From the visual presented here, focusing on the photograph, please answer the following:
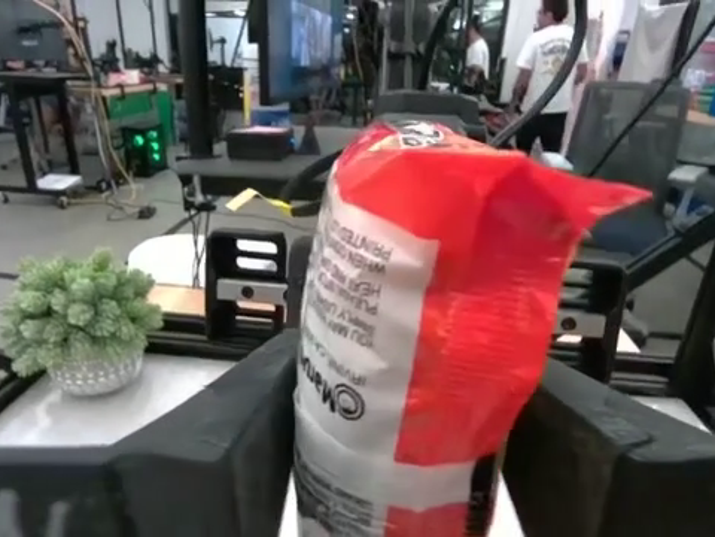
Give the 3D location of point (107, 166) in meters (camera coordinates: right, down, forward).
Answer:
(-2.149, -0.879, 4.089)

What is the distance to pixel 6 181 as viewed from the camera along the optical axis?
408.2 centimetres

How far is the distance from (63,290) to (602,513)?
500 mm

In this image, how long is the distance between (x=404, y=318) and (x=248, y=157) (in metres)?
0.923

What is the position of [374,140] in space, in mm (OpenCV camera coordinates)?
(3, -19, 73)

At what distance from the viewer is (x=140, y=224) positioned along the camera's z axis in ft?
11.094

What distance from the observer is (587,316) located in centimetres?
20.4

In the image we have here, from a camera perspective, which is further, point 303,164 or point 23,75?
point 23,75

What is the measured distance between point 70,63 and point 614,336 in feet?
15.819

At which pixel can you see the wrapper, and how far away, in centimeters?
(434,313), 6.7 centimeters

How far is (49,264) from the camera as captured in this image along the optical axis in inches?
18.18

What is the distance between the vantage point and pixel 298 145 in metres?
0.996

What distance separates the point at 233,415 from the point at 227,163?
916 mm

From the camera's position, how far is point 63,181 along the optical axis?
3.879 meters

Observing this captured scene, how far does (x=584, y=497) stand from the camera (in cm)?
6.5

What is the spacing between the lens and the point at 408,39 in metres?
0.399

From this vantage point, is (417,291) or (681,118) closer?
(417,291)

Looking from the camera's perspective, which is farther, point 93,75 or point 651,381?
point 93,75
